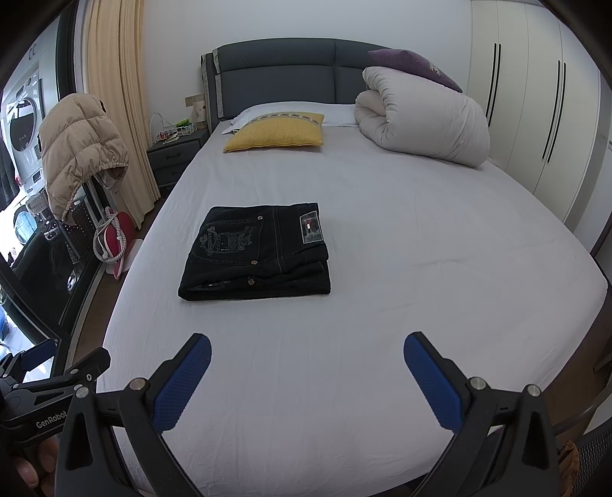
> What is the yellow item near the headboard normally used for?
Resting your head
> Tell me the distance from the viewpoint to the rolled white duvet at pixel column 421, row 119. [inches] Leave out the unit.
33.1
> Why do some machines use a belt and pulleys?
They carry turning motion from one shaft to another.
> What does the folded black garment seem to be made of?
Denim
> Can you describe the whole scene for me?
This is a bedroom with a large bed covered in a white sheet, with a folded dark garment lying on it. A yellow pillow and a rolled-up duvet are near the grey headboard, with pale wardrobes on the right. Gripper jaws with blue pads show at the bottom of the view.
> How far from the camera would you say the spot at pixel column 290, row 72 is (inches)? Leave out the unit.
61.2
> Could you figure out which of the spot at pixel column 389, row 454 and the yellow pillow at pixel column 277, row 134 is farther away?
yellow pillow at pixel column 277, row 134
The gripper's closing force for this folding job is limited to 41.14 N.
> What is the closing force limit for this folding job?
41.14 N
